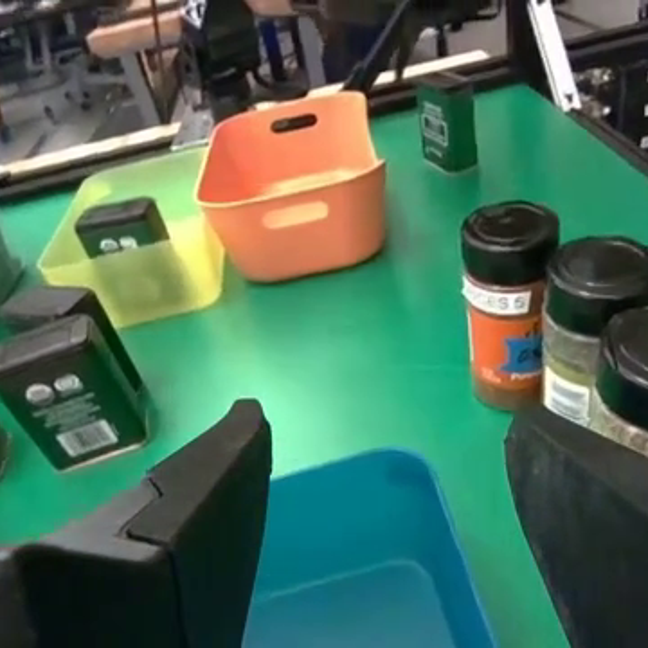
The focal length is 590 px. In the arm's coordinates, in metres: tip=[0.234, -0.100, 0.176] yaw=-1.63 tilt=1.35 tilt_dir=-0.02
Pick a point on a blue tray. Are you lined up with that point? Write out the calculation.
Blue tray: at (364, 539)
Where the gripper would land, going straight down: below the picture
Error right in the picture ≈ -0.018 m
Error up in the picture ≈ 0.082 m
Picture right, in the arm's axes = (cos(yaw), sin(yaw)) = (cos(-1.63), sin(-1.63)) = (-0.059, -0.998)
Picture up, in the arm's axes = (-sin(yaw), cos(yaw)) = (0.998, -0.059)
Move = error right × picture right + error up × picture up = -0.018 × (-0.059, -0.998) + 0.082 × (0.998, -0.059) = (0.083, 0.013) m
Goal = tip + move = (0.234, -0.100) + (0.083, 0.013) = (0.317, -0.087) m
Distance to move = √(0.083² + 0.013²) = 0.084 m
Lined up (within 0.02 m)? 0.084 ≥ 0.02, so no
